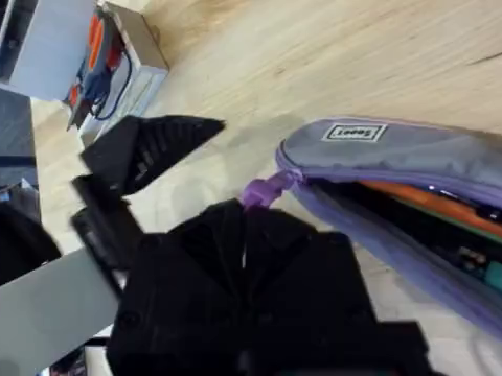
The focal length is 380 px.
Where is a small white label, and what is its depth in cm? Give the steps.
Position in the image: (343, 132)
Opposite edges: (326, 132), (383, 133)
Size in the image = √((383 - 326)² + (133 - 132)²) = 57 px
Physical size ≈ 3.6 cm
Depth = focal length × physical size / size in the image = 380 × 3.6 / 57 = 24.0 cm
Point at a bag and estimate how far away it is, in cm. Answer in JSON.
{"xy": [394, 145], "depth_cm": 22.2}
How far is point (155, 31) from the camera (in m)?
0.499
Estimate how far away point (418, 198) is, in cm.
23.0
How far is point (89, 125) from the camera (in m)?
0.547
